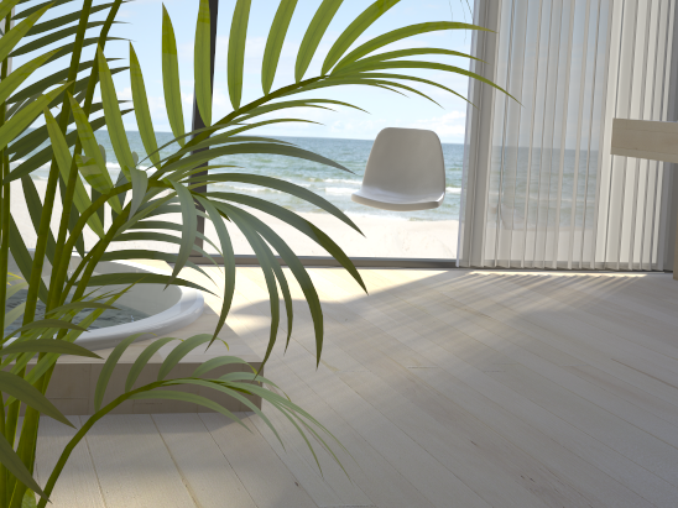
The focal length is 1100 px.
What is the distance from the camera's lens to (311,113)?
15289mm

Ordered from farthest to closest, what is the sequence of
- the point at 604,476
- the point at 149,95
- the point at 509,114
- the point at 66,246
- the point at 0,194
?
the point at 149,95 > the point at 509,114 > the point at 604,476 > the point at 0,194 > the point at 66,246

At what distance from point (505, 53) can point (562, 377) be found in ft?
7.15

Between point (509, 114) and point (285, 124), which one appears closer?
point (509, 114)

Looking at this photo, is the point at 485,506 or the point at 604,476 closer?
the point at 485,506

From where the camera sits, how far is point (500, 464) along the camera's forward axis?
8.38ft

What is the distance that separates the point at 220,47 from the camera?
14961mm

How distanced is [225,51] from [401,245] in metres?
3.70

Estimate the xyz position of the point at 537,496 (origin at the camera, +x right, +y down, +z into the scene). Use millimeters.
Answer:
(409, 496, 2371)

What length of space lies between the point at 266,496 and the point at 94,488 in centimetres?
34

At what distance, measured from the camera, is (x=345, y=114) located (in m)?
15.4

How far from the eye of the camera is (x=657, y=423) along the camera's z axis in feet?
9.77

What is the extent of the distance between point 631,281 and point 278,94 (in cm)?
454

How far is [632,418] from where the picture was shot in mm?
3008

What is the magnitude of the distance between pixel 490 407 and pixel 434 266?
91.0 inches

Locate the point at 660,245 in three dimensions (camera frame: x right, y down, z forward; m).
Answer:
(1.59, -0.05, 5.55)

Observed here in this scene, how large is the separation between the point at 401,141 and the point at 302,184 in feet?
34.9

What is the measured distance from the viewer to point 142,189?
0.81 metres

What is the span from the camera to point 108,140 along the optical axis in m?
14.8

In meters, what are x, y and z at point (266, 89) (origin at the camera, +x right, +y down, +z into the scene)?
(-0.07, -0.16, 1.07)

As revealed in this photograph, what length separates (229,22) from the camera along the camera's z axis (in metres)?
14.9

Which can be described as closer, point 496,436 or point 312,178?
point 496,436

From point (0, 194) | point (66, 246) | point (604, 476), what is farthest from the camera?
point (604, 476)
